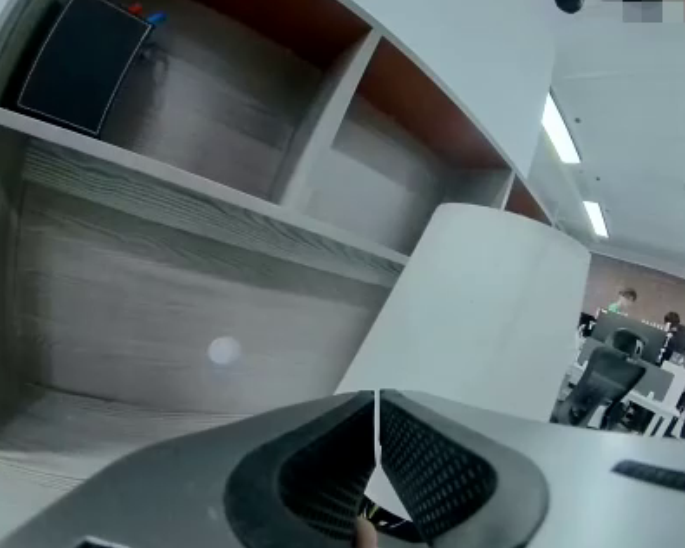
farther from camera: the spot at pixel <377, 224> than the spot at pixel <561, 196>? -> no
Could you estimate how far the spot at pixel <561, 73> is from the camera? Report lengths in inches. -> about 50.5 in
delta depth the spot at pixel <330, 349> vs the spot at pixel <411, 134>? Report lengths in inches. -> about 2.4 in
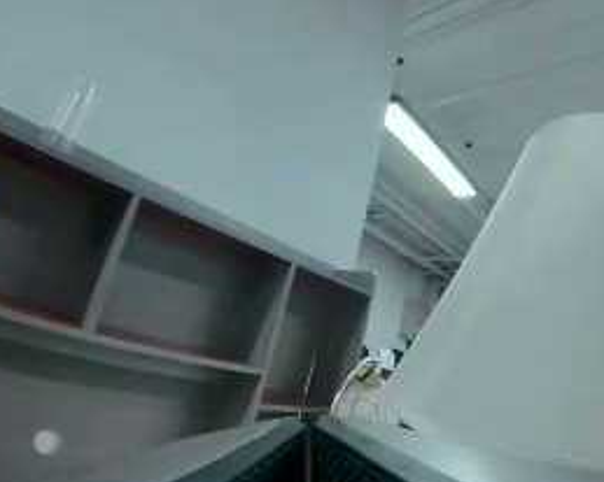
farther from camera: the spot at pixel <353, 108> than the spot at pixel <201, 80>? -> yes
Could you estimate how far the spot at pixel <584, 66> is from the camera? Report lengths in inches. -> about 62.3 in
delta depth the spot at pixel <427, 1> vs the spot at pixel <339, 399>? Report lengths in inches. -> about 38.4 in
